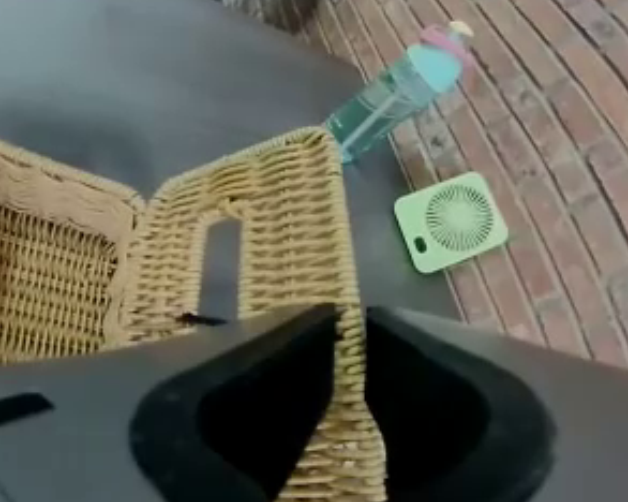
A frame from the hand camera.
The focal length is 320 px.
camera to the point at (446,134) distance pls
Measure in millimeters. Depth: 548mm.
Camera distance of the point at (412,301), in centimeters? It's about 49.1cm away.
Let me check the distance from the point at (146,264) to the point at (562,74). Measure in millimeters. That's roughly 598mm.
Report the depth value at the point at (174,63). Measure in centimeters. Approximately 35.4cm.
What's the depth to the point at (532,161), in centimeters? Close to 44.1cm.
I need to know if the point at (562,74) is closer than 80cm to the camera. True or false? true
